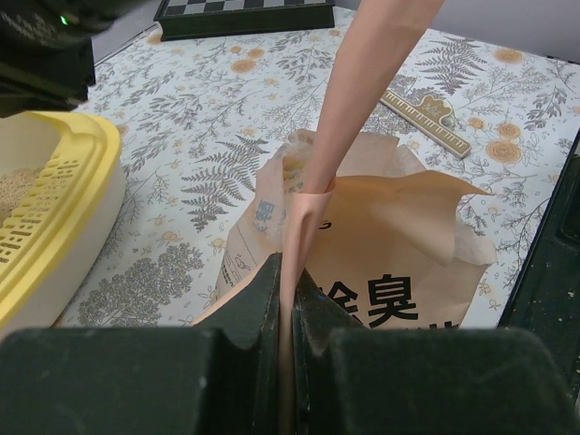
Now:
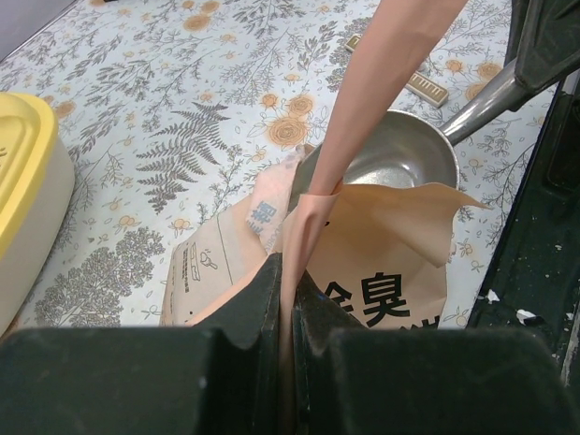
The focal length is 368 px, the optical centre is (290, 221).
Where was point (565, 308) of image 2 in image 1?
[577, 351]
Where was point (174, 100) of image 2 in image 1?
[219, 132]
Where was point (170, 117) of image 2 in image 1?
[215, 146]
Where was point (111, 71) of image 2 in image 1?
[163, 101]
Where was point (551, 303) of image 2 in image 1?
[564, 346]
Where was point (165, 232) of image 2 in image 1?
[204, 249]
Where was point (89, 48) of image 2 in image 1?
[144, 79]
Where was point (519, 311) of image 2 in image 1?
hidden
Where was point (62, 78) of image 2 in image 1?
[117, 103]
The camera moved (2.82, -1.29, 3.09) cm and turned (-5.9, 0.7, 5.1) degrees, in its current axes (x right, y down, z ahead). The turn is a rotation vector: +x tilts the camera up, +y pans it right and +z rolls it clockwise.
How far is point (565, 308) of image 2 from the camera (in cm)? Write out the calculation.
Same point in image 1: (577, 351)
Lens distortion: small
Without the rotation = (577, 351) rotated by (5.9, -0.7, -5.1) degrees = (571, 284)
Disparity in y = 284 - 308 = -24 px
Pixels from centre = 284 - 221 = 63 px
Depth = (focal length · move down - pixels from centre · move ahead) / disparity = (368 · (-1.29) - 63 · 3.09) / (-24) = (-474.72 - 194.67) / (-24) = -669.39 / (-24) = 27.9 cm
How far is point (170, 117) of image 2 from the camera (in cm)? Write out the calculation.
Same point in image 1: (215, 146)
Lens distortion: small
Without the rotation = (215, 146) rotated by (5.9, -0.7, -5.1) degrees = (200, 113)
Disparity in x = 200 - 170 = 30 px
Pixels from centre = 200 - 290 = -90 px
Depth = (focal length · move right - pixels from centre · move ahead) / disparity = (368 · 2.82 - (-90) · 3.09) / 30 = (1037.76 - (-278.1)) / 30 = 1315.86 / 30 = 43.9 cm
